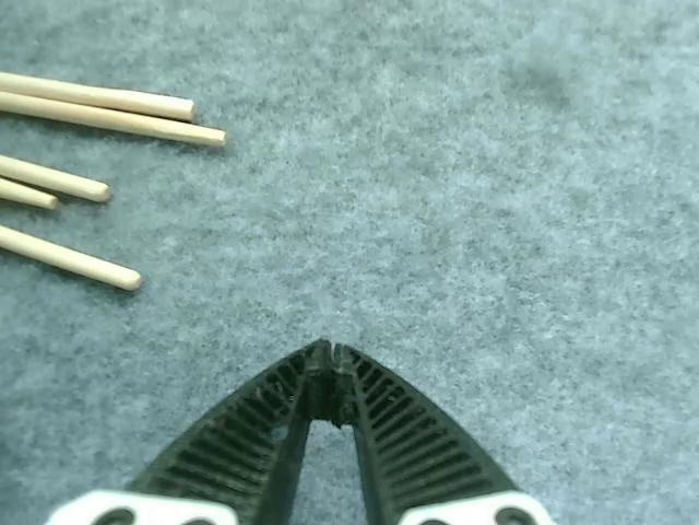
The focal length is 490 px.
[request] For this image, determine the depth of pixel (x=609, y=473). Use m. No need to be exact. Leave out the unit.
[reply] 0.14
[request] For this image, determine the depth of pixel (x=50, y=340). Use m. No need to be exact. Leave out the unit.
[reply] 0.14
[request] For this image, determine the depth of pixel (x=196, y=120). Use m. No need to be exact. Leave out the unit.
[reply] 0.15
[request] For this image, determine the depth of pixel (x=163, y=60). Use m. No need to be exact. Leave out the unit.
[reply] 0.15
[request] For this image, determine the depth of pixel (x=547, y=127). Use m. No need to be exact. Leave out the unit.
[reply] 0.16
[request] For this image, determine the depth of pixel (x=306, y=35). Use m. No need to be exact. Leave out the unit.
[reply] 0.16
